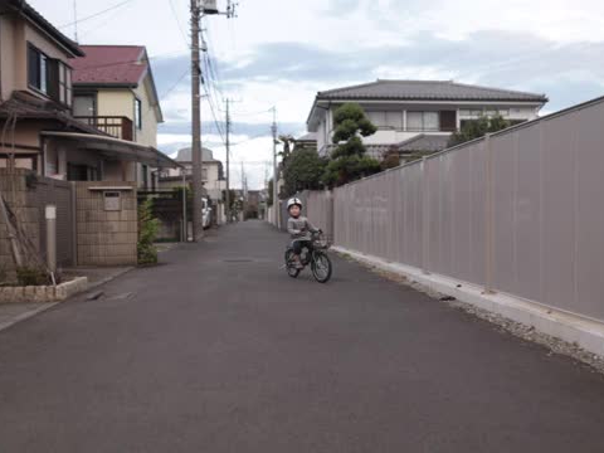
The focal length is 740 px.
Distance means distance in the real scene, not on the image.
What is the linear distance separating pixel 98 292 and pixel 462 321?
21.4 ft

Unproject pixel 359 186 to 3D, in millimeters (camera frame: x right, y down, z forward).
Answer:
(1634, -1130, 21078)

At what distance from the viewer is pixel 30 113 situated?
725 inches

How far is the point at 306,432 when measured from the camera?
4.84m

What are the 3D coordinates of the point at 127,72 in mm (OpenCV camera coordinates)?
(-7766, -6872, 33180)

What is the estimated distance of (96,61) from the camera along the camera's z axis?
34.8 metres

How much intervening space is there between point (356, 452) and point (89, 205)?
14715 mm

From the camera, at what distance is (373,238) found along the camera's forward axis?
62.1 feet

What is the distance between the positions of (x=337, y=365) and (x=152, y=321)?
11.9 feet

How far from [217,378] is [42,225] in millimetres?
8806

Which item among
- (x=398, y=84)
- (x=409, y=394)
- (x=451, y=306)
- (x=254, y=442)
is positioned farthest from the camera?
(x=398, y=84)

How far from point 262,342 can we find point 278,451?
138 inches

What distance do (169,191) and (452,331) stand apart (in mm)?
23970

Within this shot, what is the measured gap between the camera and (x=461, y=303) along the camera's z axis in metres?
10.9

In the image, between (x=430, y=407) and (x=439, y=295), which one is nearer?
(x=430, y=407)

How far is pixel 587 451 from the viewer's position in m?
4.42

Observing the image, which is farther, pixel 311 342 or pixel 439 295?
pixel 439 295

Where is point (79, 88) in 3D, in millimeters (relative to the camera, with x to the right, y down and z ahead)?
(-9606, -5962, 32252)

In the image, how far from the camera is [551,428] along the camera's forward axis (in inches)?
191

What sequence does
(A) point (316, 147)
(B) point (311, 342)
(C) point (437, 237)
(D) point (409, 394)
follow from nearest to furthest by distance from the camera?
(D) point (409, 394) → (B) point (311, 342) → (C) point (437, 237) → (A) point (316, 147)

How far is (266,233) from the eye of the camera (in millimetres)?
44965

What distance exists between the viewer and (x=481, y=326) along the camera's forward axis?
891 centimetres

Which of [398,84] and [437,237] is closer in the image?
[437,237]
